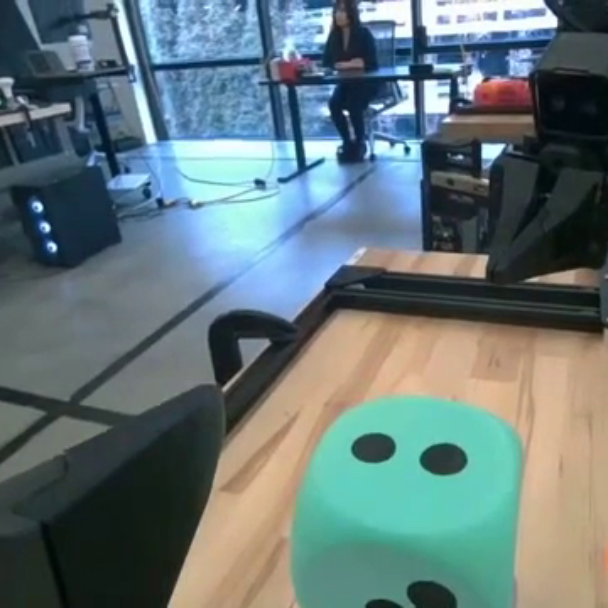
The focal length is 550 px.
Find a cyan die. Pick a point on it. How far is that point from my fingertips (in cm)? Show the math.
Where the fingertips would meet: at (430, 404), depth ≈ 11.0 cm
Cyan die: at (402, 504), depth ≈ 18.6 cm
Forward = object depth - fingertip depth = 18.6 - 11.0 = 7.6 cm
Right of the fingertips ≈ -0.2 cm
Down from the fingertips ≈ 4.7 cm
Total distance = sqrt(forward^2 + right^2 + down^2) = sqrt(7.6^2 + (-0.2)^2 + 4.7^2) = 8.9 cm
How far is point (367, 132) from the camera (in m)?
4.825
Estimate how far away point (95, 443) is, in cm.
7.8
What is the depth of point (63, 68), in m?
3.697
